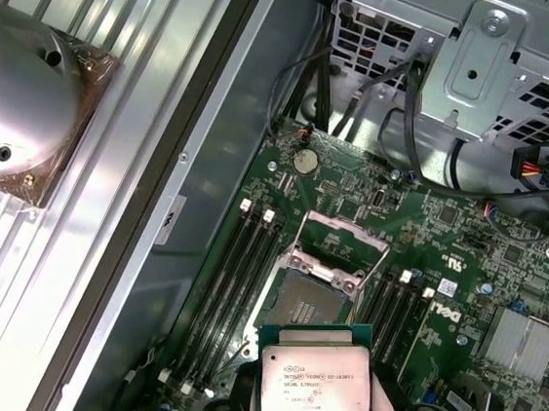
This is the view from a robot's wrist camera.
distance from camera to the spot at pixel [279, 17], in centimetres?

23 centimetres.

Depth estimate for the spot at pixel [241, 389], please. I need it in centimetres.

12 centimetres.

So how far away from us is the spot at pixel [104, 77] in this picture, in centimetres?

36 centimetres.

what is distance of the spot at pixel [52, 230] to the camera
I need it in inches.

14 inches.

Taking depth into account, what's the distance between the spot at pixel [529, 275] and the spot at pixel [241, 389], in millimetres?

276 millimetres.

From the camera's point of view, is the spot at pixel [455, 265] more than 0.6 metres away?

No.

